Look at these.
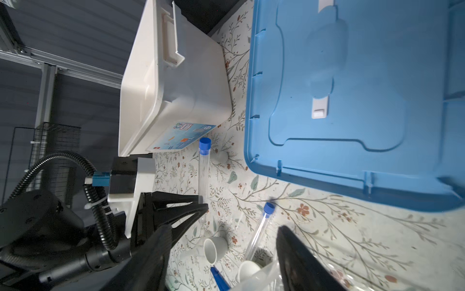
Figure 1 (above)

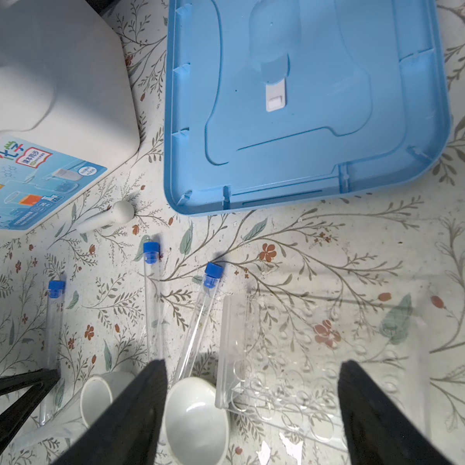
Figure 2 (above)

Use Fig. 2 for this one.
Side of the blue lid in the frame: right.
